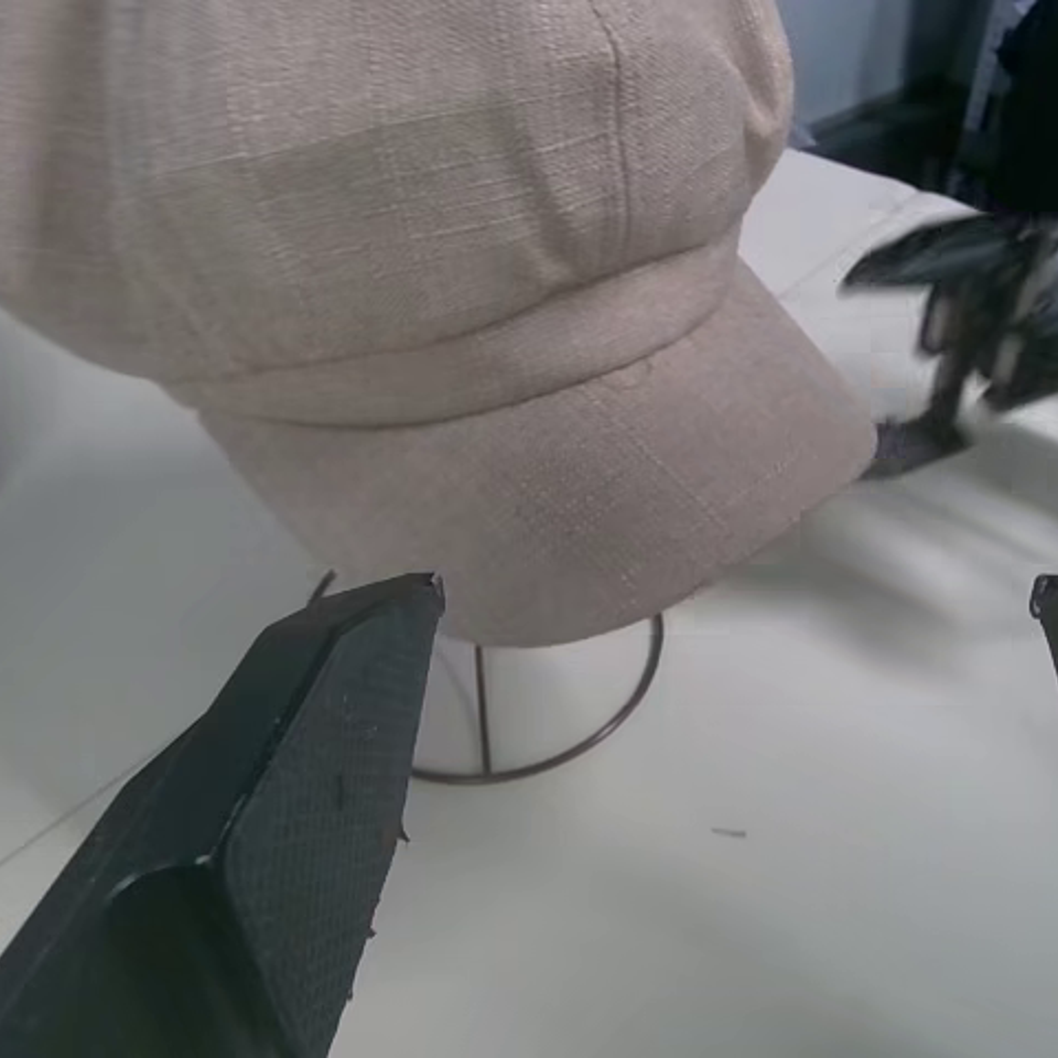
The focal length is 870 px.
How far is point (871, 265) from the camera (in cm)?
31.9
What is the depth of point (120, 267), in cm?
15.1
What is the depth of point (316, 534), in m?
0.196
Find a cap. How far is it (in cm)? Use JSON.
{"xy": [439, 287], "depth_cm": 15.4}
